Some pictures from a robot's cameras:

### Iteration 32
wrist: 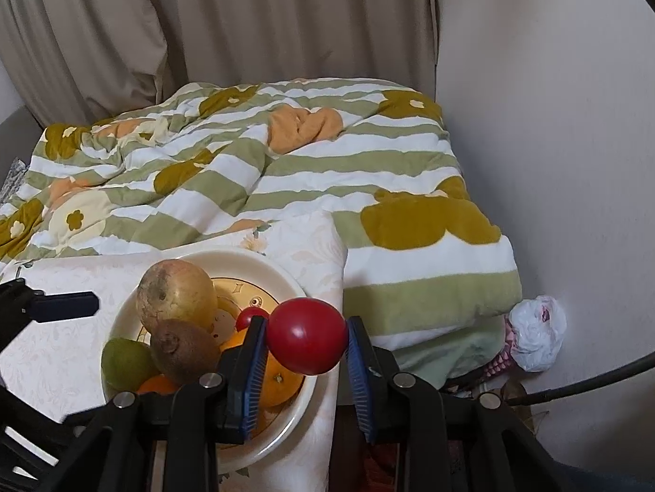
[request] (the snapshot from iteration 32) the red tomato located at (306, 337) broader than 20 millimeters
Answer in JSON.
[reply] {"value": true}

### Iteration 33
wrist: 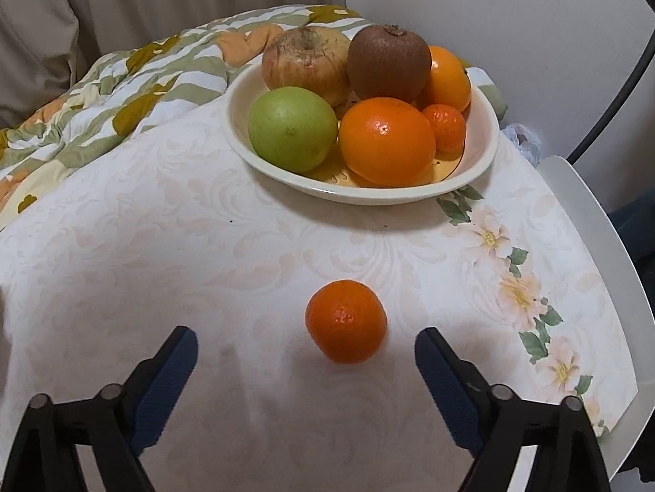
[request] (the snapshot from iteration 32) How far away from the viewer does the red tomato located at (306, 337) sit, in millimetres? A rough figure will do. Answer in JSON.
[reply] {"value_mm": 100}
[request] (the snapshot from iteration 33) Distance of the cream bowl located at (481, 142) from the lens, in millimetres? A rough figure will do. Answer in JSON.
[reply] {"value_mm": 158}
